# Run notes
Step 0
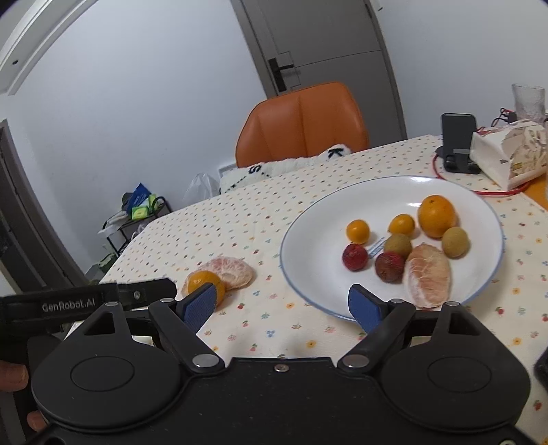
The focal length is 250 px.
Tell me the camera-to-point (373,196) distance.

28.3 cm

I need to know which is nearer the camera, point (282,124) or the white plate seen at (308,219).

the white plate seen at (308,219)

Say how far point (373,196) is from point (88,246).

282.1 cm

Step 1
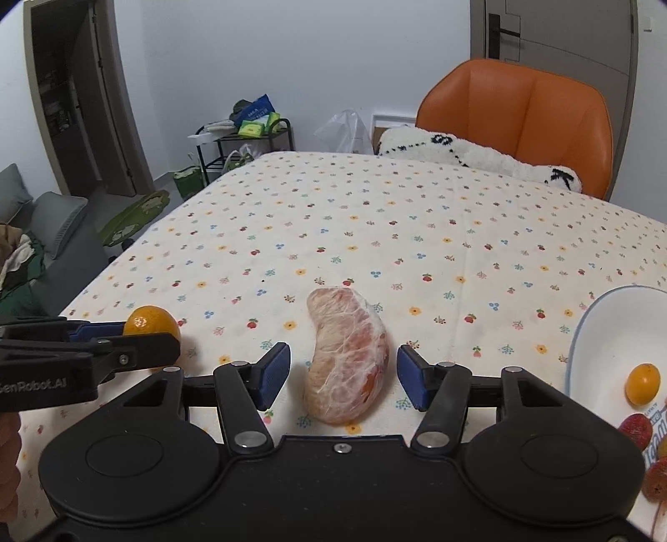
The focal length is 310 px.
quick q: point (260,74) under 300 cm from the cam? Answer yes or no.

yes

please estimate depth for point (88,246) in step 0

211.8 cm

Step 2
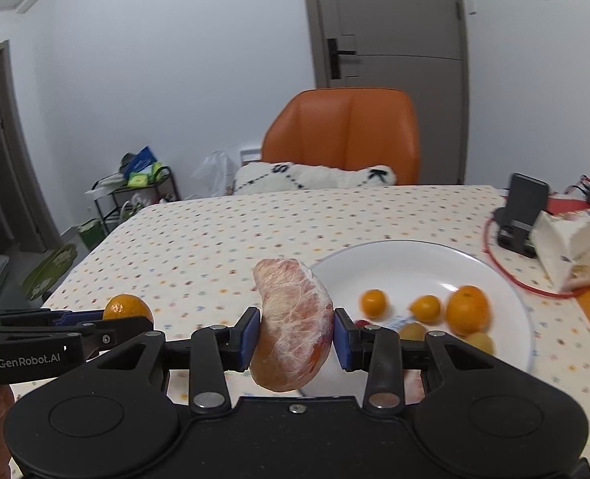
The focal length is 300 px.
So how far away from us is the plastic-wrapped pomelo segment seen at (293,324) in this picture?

12.7 cm

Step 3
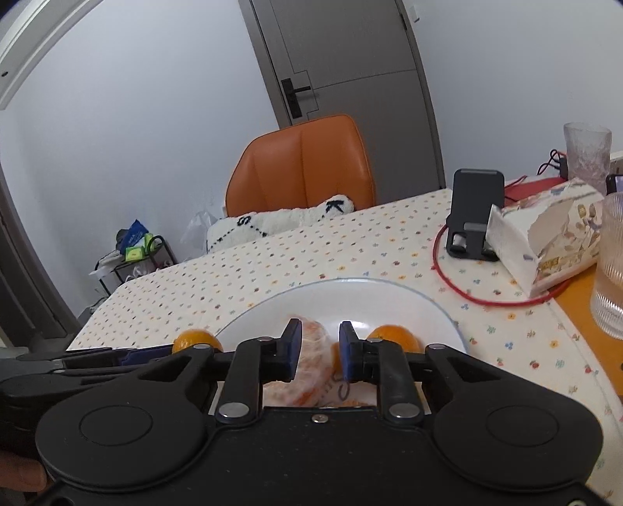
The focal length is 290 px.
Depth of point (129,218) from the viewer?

172.4 cm

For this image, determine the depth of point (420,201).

44.2 cm

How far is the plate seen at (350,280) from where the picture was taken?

25.1 cm

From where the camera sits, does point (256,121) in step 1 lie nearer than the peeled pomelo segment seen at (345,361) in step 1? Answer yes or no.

no

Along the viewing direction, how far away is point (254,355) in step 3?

8.4 cm

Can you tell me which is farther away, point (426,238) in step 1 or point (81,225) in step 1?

point (81,225) in step 1

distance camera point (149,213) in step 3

171.7 cm

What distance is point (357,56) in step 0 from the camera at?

134.6 cm

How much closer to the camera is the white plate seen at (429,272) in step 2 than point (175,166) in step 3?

131.2 cm

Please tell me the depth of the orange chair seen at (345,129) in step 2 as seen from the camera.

78.6 cm

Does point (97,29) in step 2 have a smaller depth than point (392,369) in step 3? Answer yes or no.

no

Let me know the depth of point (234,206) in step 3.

82.2 cm

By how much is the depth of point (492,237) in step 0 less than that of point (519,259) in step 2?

13.4 cm

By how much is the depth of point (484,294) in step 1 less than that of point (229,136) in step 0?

144.7 cm

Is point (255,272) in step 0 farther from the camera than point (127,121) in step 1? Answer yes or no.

no

